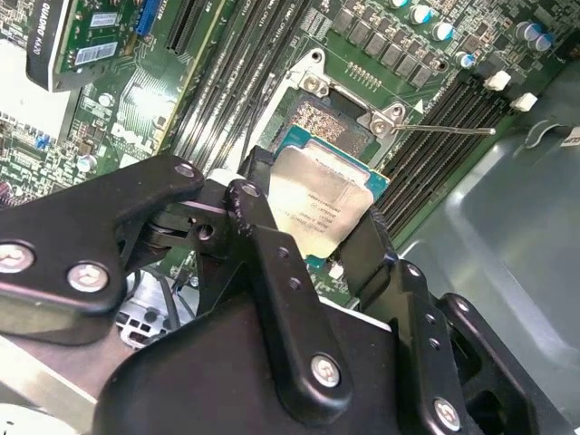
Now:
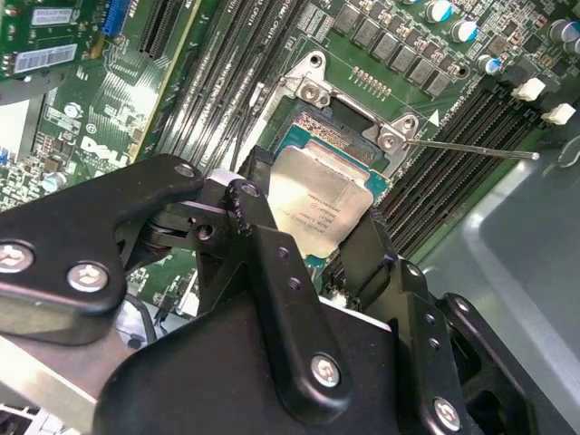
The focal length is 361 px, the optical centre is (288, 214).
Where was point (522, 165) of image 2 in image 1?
[497, 148]
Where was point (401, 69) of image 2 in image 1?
[389, 63]
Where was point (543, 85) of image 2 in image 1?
[509, 77]
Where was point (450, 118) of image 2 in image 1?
[433, 106]
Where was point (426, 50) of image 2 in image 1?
[411, 47]
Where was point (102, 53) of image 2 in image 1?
[134, 50]
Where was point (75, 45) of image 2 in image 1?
[116, 43]
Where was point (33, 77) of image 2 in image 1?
[83, 69]
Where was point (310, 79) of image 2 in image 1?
[311, 72]
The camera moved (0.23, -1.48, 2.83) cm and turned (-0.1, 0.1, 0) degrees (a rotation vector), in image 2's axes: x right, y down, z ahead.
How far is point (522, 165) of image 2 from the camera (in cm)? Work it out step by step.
Match in image 1: (497, 148)
Lens distortion: small
Without the rotation = (497, 148) rotated by (0.1, -0.1, 0) degrees = (496, 147)
Parallax in x = 496 − 522 = -26 px
Pixels from centre = 496 − 288 = 208 px
Depth = (focal length × move right − pixels from centre × move ahead) / parallax = (361 × 0.23 − 208 × 2.83) / (-26) = (83.03 − 588.64) / (-26) = -505.61 / (-26) = 19.4 cm
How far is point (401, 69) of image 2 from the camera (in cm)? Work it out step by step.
Match in image 1: (389, 63)
Lens distortion: small
Without the rotation = (389, 63) rotated by (0.1, -0.1, 0) degrees = (388, 62)
Parallax in x = 388 − 401 = -13 px
Pixels from centre = 388 − 288 = 100 px
Depth = (focal length × move right − pixels from centre × move ahead) / parallax = (361 × 0.23 − 100 × 2.83) / (-13) = (83.03 − 283) / (-13) = -199.97 / (-13) = 15.4 cm
